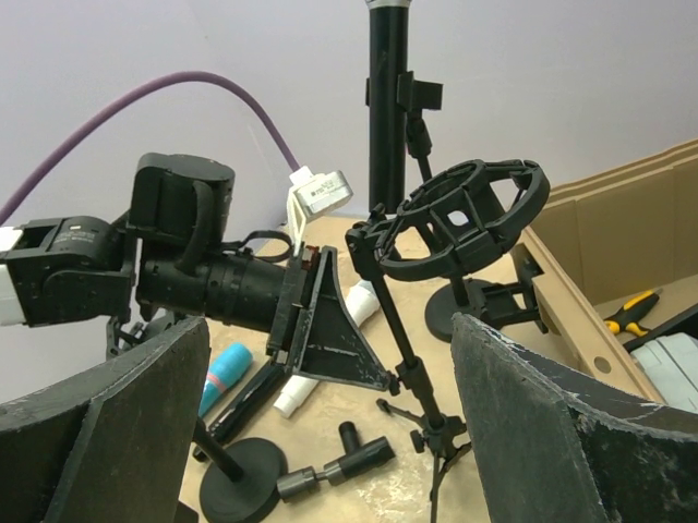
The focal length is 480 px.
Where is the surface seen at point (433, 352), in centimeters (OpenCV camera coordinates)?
(10.7, 11.6, 60.7)

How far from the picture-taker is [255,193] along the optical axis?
3.412 ft

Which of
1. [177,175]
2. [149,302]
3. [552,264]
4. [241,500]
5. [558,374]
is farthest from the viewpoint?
[241,500]

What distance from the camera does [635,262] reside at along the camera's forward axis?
0.527 metres

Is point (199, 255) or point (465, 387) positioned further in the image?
point (199, 255)

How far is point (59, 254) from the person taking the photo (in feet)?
1.027

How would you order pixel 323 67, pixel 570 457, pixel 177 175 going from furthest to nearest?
pixel 323 67 > pixel 177 175 > pixel 570 457

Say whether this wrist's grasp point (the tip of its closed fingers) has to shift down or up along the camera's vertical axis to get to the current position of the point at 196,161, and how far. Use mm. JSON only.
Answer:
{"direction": "up", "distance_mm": 104}

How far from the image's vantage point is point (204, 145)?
93.0cm

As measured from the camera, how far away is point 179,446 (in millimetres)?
115

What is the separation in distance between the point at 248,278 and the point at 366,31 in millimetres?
493

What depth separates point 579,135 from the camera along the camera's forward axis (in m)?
0.615

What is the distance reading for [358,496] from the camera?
491mm

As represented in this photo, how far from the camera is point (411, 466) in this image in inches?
19.49

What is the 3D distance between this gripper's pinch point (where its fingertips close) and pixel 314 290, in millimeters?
208

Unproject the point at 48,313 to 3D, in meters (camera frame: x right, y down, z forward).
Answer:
(-0.214, 0.037, 0.326)

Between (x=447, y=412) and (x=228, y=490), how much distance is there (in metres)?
0.265

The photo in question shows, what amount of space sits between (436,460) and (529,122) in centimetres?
45.0

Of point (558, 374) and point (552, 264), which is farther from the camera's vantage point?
point (552, 264)

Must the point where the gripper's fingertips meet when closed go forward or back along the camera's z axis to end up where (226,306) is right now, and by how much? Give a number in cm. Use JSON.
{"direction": "forward", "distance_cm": 21.7}

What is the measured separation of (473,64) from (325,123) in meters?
0.317

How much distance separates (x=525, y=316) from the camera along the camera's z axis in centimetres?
42.7

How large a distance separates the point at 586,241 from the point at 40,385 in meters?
0.826

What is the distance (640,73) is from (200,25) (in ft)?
2.434

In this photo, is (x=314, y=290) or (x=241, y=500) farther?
(x=241, y=500)

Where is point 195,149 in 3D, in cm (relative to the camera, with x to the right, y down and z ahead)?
(-30.0, -21.8, 91.6)

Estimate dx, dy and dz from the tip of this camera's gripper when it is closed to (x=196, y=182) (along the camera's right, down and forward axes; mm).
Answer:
(-102, -85, 189)
